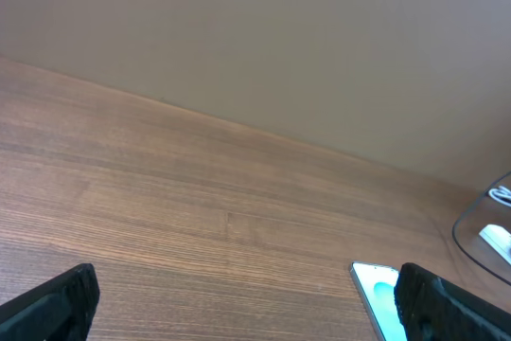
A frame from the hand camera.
What is the current distance between the fingertips and the phone at column 376, row 278? (Unit: millimetres)
325 millimetres
